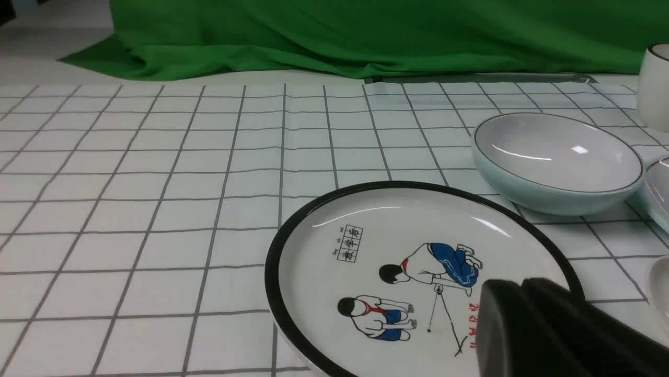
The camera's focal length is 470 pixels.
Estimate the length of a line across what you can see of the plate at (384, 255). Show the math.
Physical span ≈ 18.6 cm
Opposite edges: (265, 279), (577, 279)
Span in pixels = 577 - 265 = 312 px
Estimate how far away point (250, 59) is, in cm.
60.0
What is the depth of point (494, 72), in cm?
61.2
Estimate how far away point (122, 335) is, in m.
0.27
